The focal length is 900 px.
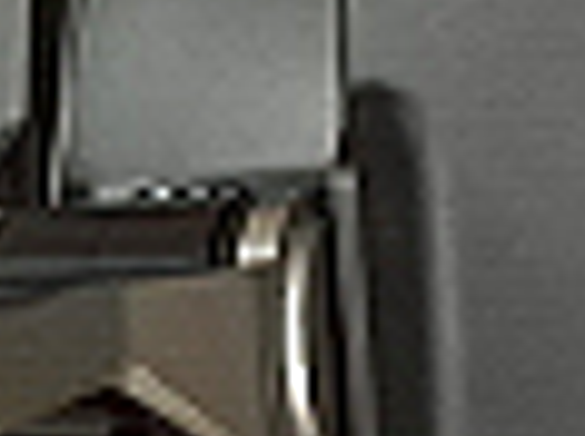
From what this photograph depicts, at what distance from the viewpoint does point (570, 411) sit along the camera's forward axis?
15.72 inches

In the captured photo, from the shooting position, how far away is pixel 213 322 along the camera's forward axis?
0.309 metres

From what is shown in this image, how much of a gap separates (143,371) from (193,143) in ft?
0.757

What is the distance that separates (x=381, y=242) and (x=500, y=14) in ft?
0.389

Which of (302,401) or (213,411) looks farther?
(302,401)

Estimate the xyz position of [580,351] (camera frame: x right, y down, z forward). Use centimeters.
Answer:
(11.6, 5.4, 40.0)

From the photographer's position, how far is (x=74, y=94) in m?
0.520

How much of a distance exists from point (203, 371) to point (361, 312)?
10.5cm

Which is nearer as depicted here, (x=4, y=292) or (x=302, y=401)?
(x=4, y=292)

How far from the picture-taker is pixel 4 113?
49.7cm

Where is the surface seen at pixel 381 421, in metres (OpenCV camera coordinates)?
(0.035, 0.084, 0.395)

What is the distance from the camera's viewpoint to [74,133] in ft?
1.693

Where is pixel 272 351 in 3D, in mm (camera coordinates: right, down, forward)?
(-9, 49, 342)

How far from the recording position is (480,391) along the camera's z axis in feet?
1.333

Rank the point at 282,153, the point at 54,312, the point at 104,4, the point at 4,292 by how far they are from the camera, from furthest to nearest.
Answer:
the point at 104,4, the point at 282,153, the point at 4,292, the point at 54,312

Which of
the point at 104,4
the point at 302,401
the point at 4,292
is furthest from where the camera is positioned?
the point at 104,4

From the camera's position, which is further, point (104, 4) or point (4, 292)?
point (104, 4)

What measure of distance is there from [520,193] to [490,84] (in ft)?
0.166

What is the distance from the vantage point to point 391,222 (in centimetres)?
40.8

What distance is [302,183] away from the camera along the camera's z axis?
18.37 inches

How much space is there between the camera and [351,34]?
0.439 meters

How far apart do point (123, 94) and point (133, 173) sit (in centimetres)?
4.9

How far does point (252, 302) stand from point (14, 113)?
235mm
